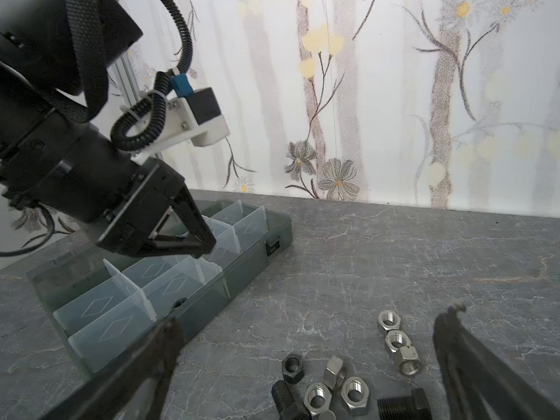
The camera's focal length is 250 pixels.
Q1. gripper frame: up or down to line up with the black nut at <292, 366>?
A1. down

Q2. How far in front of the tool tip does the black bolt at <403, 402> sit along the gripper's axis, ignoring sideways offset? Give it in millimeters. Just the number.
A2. 54

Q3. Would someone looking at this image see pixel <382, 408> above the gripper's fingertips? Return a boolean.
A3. false

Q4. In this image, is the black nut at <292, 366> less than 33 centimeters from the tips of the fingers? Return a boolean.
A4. true

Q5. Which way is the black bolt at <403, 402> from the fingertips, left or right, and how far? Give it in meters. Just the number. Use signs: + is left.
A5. -0.084

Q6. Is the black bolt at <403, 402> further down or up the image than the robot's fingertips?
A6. down

